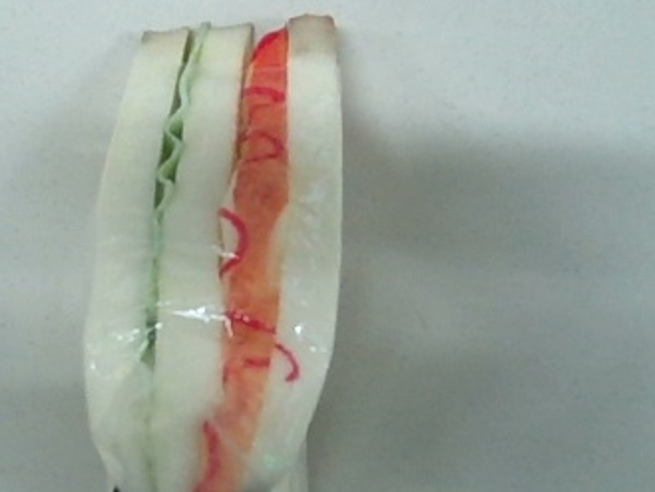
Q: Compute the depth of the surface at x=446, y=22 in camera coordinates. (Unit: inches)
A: 7.5
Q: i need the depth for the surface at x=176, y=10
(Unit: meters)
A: 0.187
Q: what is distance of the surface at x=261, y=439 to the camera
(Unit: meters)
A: 0.125
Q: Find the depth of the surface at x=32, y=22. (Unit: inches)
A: 7.3
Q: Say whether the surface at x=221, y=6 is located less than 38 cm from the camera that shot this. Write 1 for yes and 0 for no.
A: 1
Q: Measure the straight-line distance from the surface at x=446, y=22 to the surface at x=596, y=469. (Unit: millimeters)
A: 134
